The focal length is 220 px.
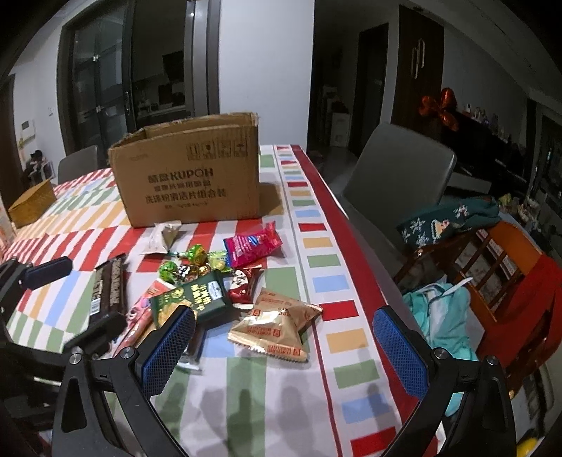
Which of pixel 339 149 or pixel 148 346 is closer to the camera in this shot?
pixel 148 346

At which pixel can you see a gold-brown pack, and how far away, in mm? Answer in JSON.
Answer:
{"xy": [277, 323], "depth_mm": 167}

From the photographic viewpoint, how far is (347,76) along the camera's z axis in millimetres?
2676

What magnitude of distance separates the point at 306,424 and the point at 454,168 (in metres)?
3.062

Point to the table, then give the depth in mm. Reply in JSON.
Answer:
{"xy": [246, 404], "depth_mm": 142}

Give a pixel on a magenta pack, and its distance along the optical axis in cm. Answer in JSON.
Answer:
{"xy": [253, 243], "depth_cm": 25.9}

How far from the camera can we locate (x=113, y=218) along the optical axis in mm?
344

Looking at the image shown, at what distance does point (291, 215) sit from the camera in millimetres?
354

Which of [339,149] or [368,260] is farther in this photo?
[339,149]

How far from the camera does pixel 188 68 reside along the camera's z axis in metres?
1.115

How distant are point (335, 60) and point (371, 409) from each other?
166.10 inches

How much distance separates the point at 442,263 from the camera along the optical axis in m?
0.427

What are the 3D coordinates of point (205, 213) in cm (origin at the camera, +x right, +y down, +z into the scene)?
(-12.3, -4.4, 32.1)

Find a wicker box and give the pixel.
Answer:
(31,205)

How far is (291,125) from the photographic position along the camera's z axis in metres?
1.321

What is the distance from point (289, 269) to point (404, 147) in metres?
0.601

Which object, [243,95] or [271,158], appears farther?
[243,95]

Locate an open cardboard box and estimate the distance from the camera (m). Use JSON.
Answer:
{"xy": [190, 175], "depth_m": 0.273}

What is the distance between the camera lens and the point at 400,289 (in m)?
0.445

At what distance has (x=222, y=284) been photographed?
0.678 feet

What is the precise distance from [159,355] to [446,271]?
1.923ft

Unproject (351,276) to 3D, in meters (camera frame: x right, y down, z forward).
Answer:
(0.083, 0.041, 0.256)

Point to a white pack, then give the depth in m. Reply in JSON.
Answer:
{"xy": [163, 237], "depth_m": 0.270}
